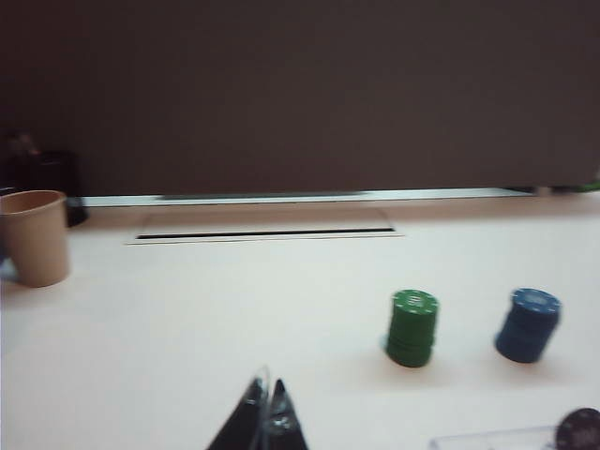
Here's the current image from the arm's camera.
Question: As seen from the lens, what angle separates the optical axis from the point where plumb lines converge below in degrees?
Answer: ~67 degrees

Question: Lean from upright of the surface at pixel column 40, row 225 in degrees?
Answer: ~11 degrees

